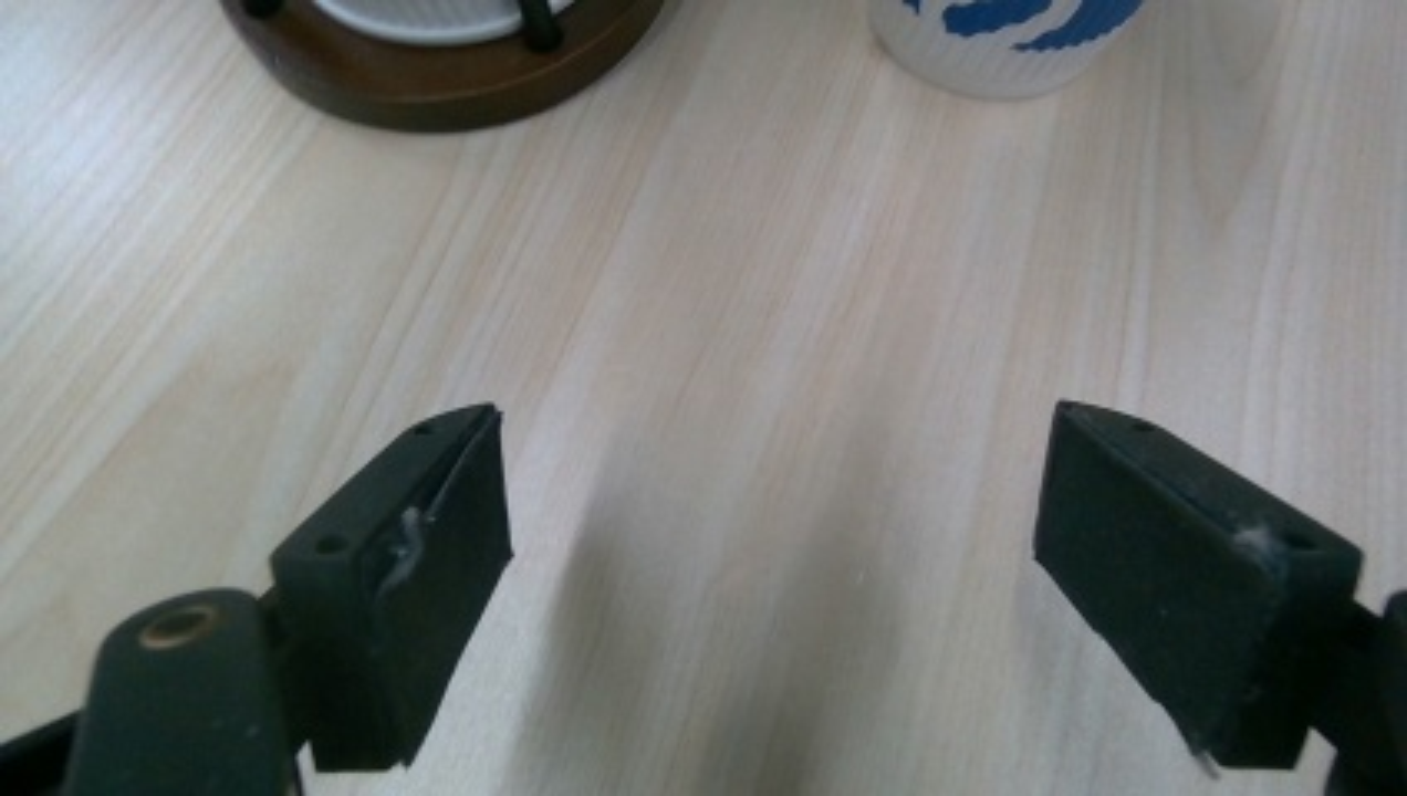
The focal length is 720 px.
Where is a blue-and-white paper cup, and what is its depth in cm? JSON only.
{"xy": [993, 48], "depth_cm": 14.8}
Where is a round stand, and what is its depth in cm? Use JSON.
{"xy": [426, 91], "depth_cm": 15.1}
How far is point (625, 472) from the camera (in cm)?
13.3
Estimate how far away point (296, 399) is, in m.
0.138
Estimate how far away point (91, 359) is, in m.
0.141
